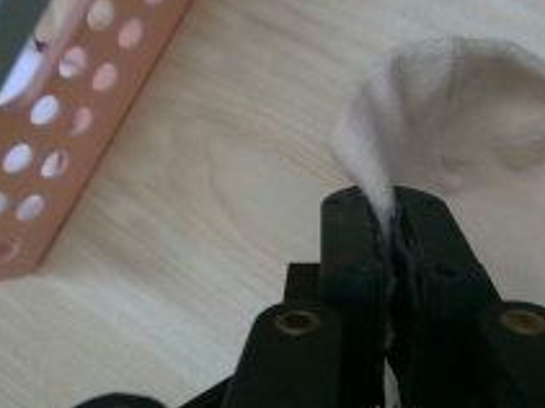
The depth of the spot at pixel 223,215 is 7.2 in.
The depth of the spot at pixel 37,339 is 7.8 in.
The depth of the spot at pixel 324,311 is 3.0 in.
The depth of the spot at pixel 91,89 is 6.6 in.
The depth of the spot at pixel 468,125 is 6.1 in.
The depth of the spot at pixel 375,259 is 3.3 in.
